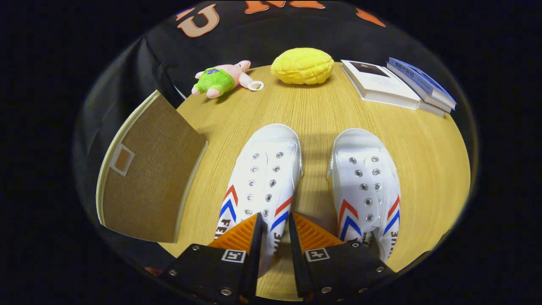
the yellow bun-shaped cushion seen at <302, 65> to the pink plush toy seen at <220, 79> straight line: 24.3 centimeters
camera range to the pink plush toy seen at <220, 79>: 32.9 centimeters
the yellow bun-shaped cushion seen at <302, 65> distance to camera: 24.6 centimeters
